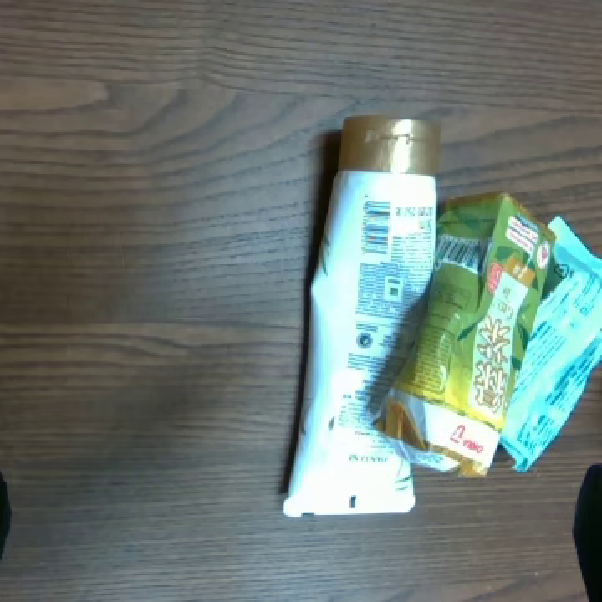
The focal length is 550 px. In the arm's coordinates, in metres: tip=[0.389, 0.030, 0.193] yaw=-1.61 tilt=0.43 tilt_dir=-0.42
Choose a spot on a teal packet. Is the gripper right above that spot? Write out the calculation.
Teal packet: at (591, 311)
Spot straight below the gripper: (216, 344)
Offset right in the picture ≈ 0.199 m
Offset up in the picture ≈ 0.020 m
Picture right, in the arm's axes = (cos(yaw), sin(yaw)) = (cos(-1.61), sin(-1.61)) = (-0.039, -0.999)
Picture up, in the arm's axes = (-sin(yaw), cos(yaw)) = (0.999, -0.039)
Move = offset right * picture right + offset up * picture up = 0.199 * (-0.039, -0.999) + 0.020 * (0.999, -0.039) = (0.012, -0.200) m
New position = tip + move = (0.389, 0.030) + (0.012, -0.200) = (0.401, -0.170) m
Length of the move = sqrt(0.012^2 + (-0.200)^2) = 0.200 m
Lined up (within 0.02 m)? 0.200 >= 0.02, so no
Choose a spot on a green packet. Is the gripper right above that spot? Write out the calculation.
Green packet: at (450, 393)
Spot straight below the gripper: (216, 344)
Offset right in the picture ≈ 0.100 m
Offset up in the picture ≈ -0.014 m
Picture right, in the arm's axes = (cos(yaw), sin(yaw)) = (cos(-1.61), sin(-1.61)) = (-0.039, -0.999)
Picture up, in the arm's axes = (-sin(yaw), cos(yaw)) = (0.999, -0.039)
Move = offset right * picture right + offset up * picture up = 0.100 * (-0.039, -0.999) + (-0.014) * (0.999, -0.039) = (-0.018, -0.099) m
New position = tip + move = (0.389, 0.030) + (-0.018, -0.099) = (0.371, -0.069) m
Length of the move = sqrt((-0.018)^2 + (-0.099)^2) = 0.101 m
Lined up (within 0.02 m)? 0.101 >= 0.02, so no
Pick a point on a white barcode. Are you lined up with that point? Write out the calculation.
White barcode: at (375, 209)
Spot straight below the gripper: (216, 344)
Offset right in the picture ≈ 0.071 m
Offset up in the picture ≈ 0.069 m
Picture right, in the arm's axes = (cos(yaw), sin(yaw)) = (cos(-1.61), sin(-1.61)) = (-0.039, -0.999)
Picture up, in the arm's axes = (-sin(yaw), cos(yaw)) = (0.999, -0.039)
Move = offset right * picture right + offset up * picture up = 0.071 * (-0.039, -0.999) + 0.069 * (0.999, -0.039) = (0.066, -0.074) m
New position = tip + move = (0.389, 0.030) + (0.066, -0.074) = (0.455, -0.044) m
Length of the move = sqrt(0.066^2 + (-0.074)^2) = 0.099 m
Lined up (within 0.02 m)? 0.099 >= 0.02, so no
